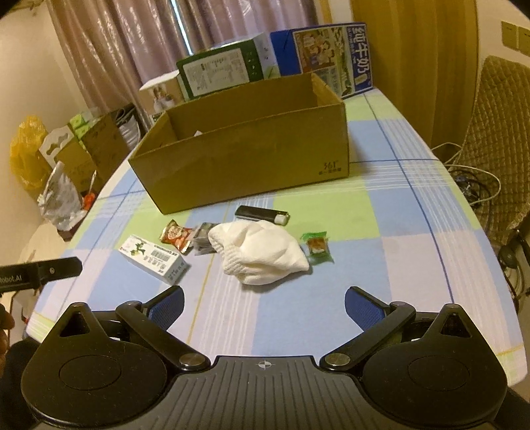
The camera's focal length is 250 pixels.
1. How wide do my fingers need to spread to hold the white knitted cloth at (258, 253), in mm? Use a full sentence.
In reality, the white knitted cloth at (258, 253) is 86 millimeters wide.
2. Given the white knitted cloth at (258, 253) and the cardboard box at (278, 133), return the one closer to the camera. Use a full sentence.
Between the white knitted cloth at (258, 253) and the cardboard box at (278, 133), the one closer to the camera is the white knitted cloth.
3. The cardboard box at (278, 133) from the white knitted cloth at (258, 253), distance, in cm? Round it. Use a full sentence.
The cardboard box at (278, 133) and the white knitted cloth at (258, 253) are 17 centimeters apart.
